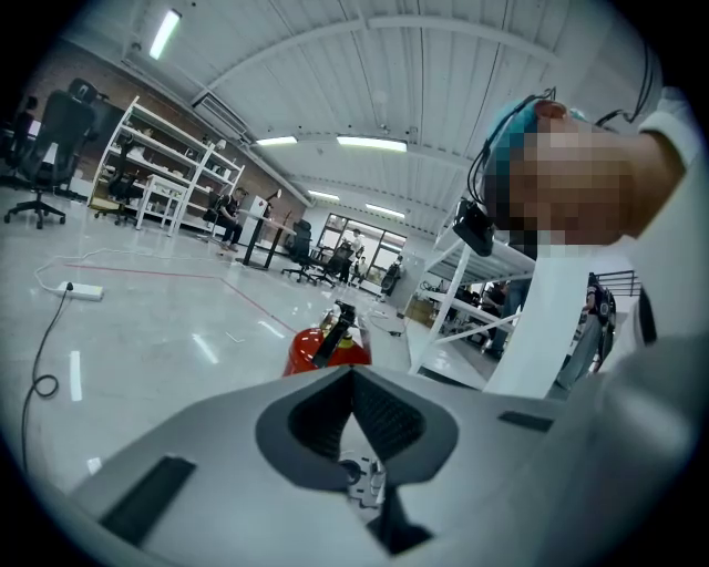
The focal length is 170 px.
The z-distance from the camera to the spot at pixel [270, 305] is 128.5 centimetres.
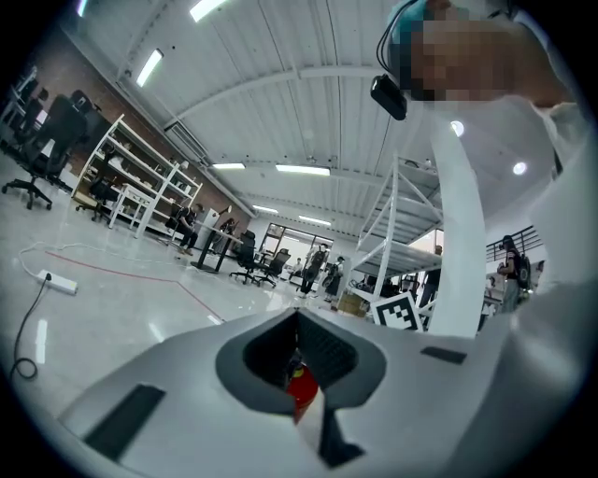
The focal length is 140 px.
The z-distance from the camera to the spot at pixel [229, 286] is 195.1 centimetres.
